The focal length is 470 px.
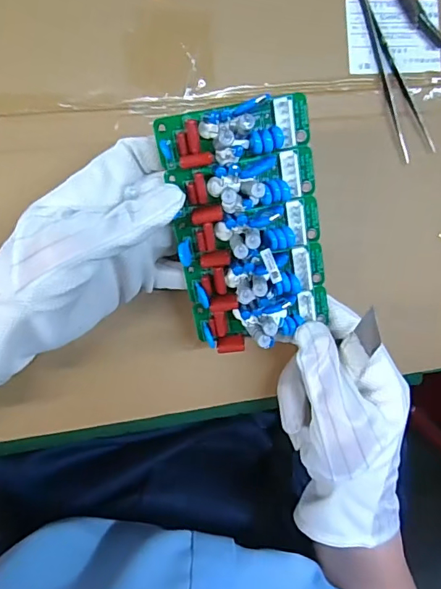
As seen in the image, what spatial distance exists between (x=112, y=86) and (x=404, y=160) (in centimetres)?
20.5

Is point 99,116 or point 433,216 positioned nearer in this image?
point 99,116

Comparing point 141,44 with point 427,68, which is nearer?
point 141,44

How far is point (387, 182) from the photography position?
0.337m

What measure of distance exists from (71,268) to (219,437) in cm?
25.3

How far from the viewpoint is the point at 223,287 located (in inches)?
10.39

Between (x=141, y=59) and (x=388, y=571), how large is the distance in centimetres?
36.7

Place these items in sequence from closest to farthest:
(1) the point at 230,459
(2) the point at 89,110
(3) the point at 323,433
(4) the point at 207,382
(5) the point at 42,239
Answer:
1. (5) the point at 42,239
2. (3) the point at 323,433
3. (2) the point at 89,110
4. (4) the point at 207,382
5. (1) the point at 230,459

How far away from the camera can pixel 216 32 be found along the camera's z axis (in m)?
0.302

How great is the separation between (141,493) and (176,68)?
31.6cm

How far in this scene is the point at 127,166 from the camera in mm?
249

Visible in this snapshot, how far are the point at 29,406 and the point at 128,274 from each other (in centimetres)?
11.3

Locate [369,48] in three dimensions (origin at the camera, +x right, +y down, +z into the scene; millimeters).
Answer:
(102, -169, 318)

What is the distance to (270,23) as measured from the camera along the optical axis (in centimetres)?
30.8

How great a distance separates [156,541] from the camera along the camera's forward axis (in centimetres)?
30.3

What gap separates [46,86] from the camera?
28.8cm

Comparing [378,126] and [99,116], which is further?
[378,126]

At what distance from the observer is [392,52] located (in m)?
0.325

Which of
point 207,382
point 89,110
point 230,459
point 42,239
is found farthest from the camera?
point 230,459

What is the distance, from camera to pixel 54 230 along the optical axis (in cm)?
21.8

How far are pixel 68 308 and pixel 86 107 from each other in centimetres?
13.2

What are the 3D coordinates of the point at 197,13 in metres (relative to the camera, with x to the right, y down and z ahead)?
(-0.015, -0.182, 0.298)

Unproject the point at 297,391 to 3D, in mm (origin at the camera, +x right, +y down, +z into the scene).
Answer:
(46, 58, 289)
